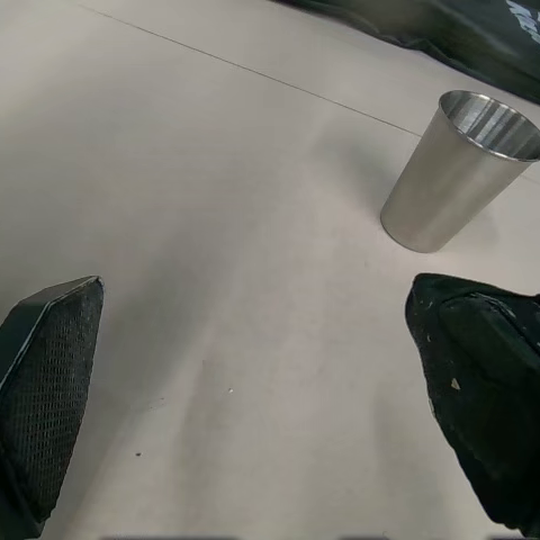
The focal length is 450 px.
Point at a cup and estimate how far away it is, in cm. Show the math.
Position in the image: (464, 170)
Edges: (423, 135), (485, 206)
Size in pixels = √((485 − 423)² + (206 − 135)²) = 94 px
Physical size ≈ 5.4 cm
Depth = focal length × physical size ÷ size in pixels = 450 × 5.4 ÷ 94 = 25.9 cm
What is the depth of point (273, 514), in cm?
15.4
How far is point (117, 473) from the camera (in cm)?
14.9
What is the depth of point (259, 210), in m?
0.26
